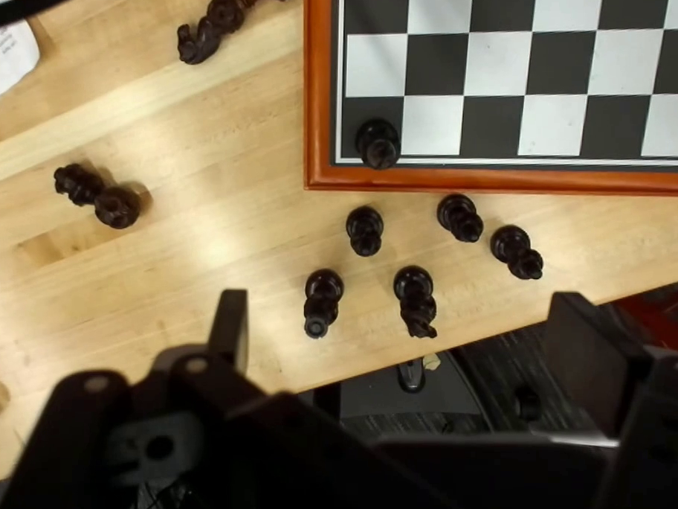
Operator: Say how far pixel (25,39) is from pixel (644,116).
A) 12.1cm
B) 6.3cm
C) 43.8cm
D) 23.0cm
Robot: C)
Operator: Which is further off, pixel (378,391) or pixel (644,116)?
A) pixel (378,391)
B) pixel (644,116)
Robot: A)
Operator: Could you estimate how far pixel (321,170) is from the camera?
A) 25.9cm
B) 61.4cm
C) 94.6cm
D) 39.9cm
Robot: D)
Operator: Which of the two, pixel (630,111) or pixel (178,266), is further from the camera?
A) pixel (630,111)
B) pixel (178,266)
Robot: B)
